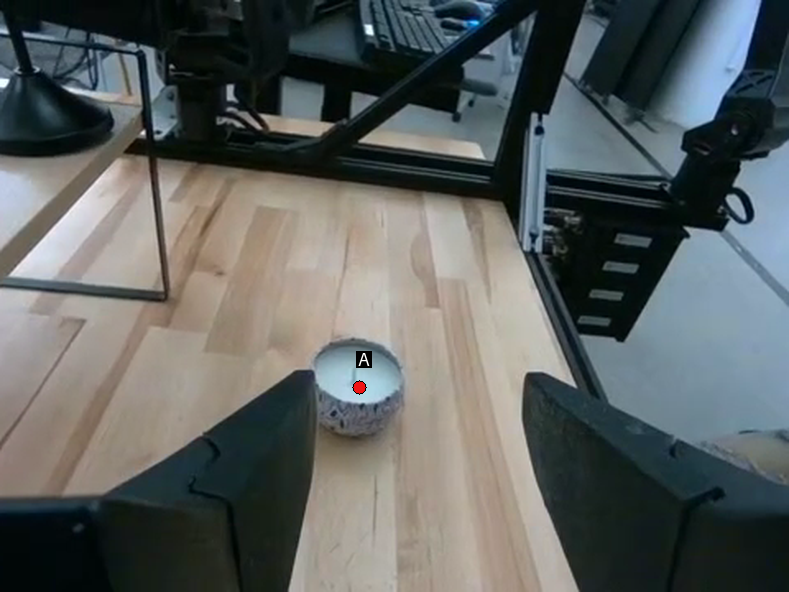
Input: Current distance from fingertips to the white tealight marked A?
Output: 0.218 meters
